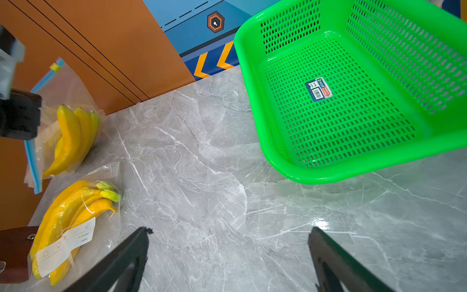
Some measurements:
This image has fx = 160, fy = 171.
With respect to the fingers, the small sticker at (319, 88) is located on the right.
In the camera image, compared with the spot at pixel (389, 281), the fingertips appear higher.
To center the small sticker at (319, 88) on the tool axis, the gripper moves 184 mm to the right and 30 mm up.
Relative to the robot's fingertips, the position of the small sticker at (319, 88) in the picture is higher.
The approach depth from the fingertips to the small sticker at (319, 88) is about 285 mm.
